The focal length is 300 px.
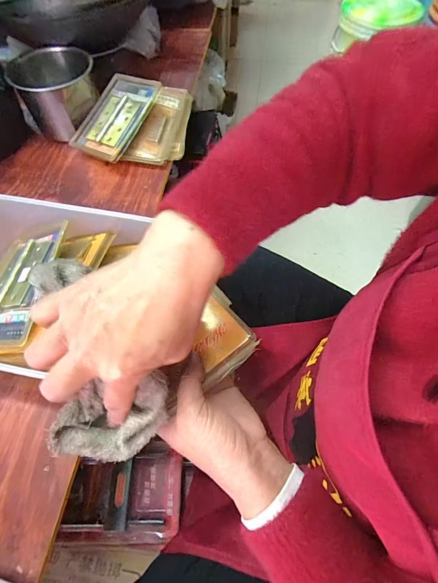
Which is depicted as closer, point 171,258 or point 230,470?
point 171,258

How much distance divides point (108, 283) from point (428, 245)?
0.708 feet

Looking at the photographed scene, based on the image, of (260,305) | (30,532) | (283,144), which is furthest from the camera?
(260,305)

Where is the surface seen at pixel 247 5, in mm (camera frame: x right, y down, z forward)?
(189, -1903, 2002)

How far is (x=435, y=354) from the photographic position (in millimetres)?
179

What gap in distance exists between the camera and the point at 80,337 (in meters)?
0.19

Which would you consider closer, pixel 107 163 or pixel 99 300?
pixel 99 300

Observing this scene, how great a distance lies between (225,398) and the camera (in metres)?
0.27

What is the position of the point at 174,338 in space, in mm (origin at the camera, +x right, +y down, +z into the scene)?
(-28, 30, 191)

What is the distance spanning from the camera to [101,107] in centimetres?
59.1

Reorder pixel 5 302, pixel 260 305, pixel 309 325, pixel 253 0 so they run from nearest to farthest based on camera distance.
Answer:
pixel 5 302, pixel 309 325, pixel 260 305, pixel 253 0

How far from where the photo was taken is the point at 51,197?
538 millimetres

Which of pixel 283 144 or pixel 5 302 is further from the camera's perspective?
pixel 5 302

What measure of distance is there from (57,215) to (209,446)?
0.36 m

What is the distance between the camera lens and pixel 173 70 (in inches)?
30.23

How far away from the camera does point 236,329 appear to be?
0.911ft

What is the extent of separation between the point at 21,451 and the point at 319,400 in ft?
1.13

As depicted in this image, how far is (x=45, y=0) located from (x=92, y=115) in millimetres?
172

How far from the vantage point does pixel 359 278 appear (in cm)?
50.6

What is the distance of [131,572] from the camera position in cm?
47.1

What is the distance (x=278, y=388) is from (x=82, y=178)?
0.52 meters

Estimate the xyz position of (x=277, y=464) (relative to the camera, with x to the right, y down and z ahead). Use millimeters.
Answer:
(47, 139, 241)

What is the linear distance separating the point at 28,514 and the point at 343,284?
522mm
